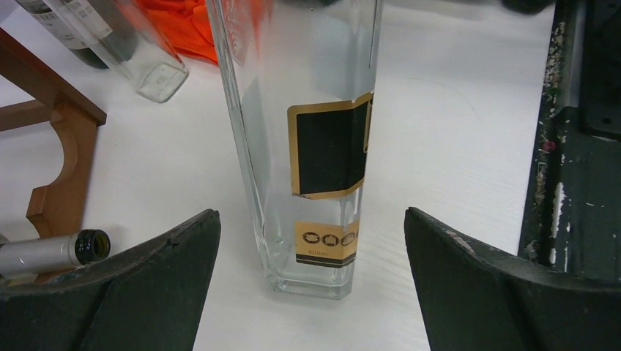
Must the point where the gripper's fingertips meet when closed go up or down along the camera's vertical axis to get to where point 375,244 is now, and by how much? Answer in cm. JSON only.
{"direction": "down", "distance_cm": 3.6}

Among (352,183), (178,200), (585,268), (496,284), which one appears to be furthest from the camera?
(178,200)

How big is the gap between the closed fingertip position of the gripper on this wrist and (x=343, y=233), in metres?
0.03

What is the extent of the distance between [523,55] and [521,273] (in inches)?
12.50

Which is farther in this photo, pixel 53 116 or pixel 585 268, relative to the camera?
pixel 53 116

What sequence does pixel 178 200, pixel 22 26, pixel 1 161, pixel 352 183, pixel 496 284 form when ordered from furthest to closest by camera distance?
pixel 22 26 → pixel 1 161 → pixel 178 200 → pixel 352 183 → pixel 496 284

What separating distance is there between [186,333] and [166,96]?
30.2 cm

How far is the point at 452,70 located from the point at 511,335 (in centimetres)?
29.7

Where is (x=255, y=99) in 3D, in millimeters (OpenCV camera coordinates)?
(-25, -32, 129)

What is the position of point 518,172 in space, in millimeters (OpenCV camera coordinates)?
(169, -3, 261)

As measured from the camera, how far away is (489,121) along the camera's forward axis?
0.28 metres

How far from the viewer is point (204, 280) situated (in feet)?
0.41

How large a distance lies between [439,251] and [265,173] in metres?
0.08

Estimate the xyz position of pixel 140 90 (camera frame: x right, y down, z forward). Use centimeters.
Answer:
(-19.8, -9.7, 35.4)

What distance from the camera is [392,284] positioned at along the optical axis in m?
0.24

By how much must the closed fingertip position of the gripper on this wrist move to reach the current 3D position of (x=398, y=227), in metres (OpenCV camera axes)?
(0.069, 0.023, 0.106)

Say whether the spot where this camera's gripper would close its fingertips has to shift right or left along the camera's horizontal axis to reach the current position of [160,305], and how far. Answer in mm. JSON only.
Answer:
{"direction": "left", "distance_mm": 43}

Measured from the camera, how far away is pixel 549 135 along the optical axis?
0.27 m

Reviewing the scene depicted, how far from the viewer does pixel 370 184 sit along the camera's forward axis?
0.899 ft

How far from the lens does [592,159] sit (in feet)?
0.84

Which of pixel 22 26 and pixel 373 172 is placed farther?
pixel 22 26

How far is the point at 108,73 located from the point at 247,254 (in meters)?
0.30

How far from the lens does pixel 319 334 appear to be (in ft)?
0.76

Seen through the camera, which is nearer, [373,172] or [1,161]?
[373,172]

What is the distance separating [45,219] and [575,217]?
1.393ft

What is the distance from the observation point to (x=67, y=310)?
0.185 feet

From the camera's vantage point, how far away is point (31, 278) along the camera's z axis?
25.1cm
